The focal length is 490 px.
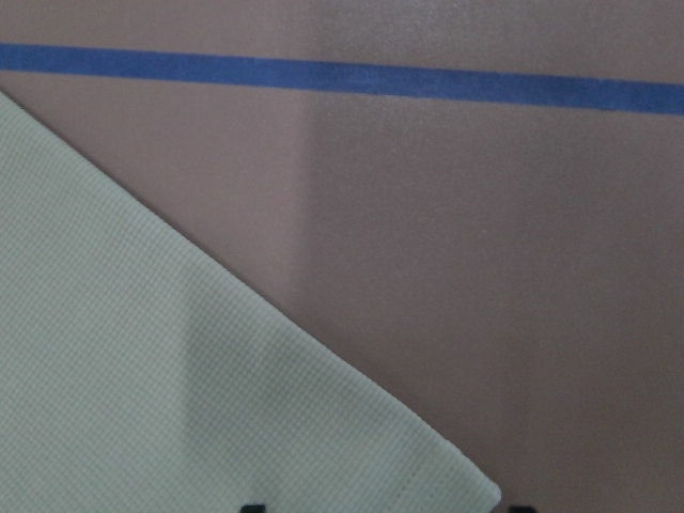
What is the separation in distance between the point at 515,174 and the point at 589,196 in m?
0.025

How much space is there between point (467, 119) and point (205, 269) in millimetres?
102

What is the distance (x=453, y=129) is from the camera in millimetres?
165

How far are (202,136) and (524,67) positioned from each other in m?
0.111

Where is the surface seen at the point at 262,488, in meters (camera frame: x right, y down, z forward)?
(-0.027, 0.077, 0.163)

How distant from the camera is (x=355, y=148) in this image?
6.59 inches

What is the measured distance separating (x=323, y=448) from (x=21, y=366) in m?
0.109

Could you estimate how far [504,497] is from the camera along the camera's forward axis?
6.26 inches

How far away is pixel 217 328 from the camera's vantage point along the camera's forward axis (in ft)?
0.551

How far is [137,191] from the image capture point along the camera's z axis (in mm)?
173

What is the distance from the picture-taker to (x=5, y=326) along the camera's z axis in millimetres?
173

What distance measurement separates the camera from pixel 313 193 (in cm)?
16.8

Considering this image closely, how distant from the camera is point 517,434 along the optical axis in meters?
0.160

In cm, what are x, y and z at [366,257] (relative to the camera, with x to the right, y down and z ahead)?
(0.8, 0.1, 16.6)

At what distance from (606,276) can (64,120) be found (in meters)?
0.193

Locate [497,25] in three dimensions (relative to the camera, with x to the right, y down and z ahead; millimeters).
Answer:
(52, -77, 165)

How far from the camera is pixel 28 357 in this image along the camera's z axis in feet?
0.565

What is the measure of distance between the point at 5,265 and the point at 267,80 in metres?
0.113
